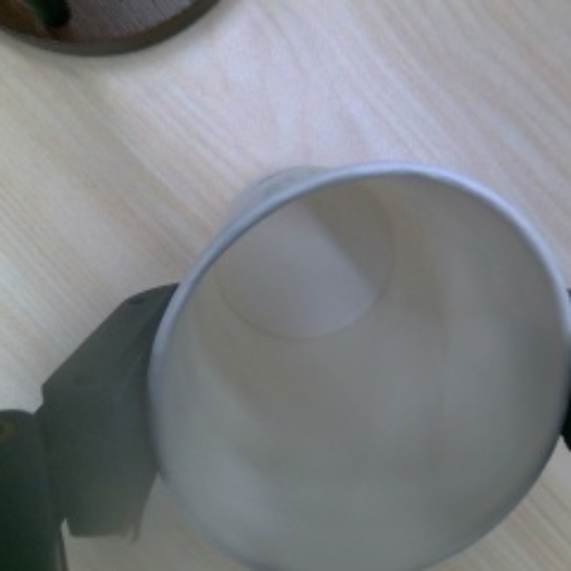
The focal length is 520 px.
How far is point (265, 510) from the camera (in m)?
0.09
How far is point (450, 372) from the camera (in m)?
0.11
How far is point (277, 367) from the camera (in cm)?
14.9
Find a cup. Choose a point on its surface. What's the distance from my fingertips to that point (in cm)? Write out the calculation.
Where the fingertips would meet: pixel (356, 314), depth: about 11.2 cm
Cup: pixel (360, 372), depth: about 13.8 cm
Ahead = object depth - fingertip depth = 13.8 - 11.2 = 2.6 cm
Right of the fingertips: about 0.3 cm
Down from the fingertips: about 1.7 cm
Straight-line distance = sqrt(ahead^2 + right^2 + down^2) = sqrt(2.6^2 + 0.3^2 + 1.7^2) = 3.1 cm
